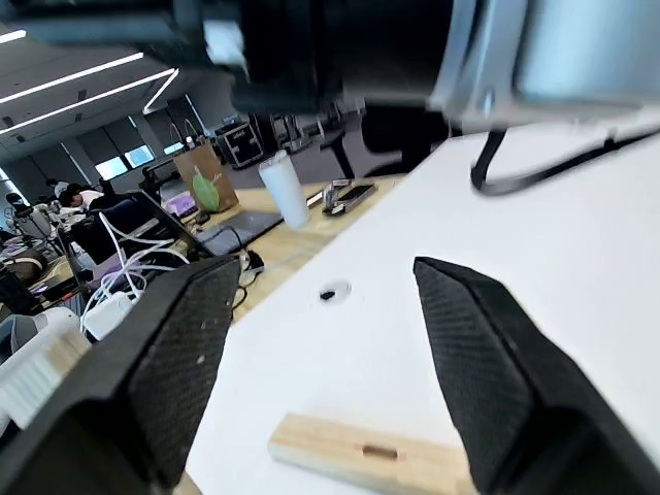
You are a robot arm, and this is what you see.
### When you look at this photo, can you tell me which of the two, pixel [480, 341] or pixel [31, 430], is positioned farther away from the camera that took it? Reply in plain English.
The farther one is pixel [480, 341].

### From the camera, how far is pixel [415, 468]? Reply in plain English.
About 9.0 inches from the camera.

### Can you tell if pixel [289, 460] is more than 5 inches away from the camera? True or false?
True.

